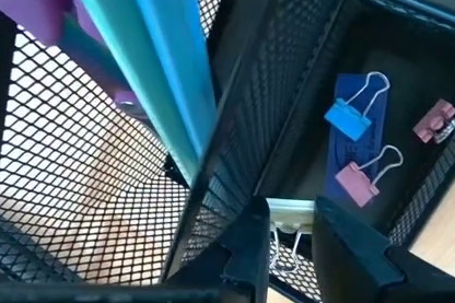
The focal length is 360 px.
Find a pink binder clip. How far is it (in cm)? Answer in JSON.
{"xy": [436, 125], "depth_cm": 13.0}
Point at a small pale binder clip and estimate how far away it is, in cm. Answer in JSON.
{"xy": [359, 186], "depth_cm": 14.0}
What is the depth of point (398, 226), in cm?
14.0
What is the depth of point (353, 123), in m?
0.136
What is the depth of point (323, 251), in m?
0.082
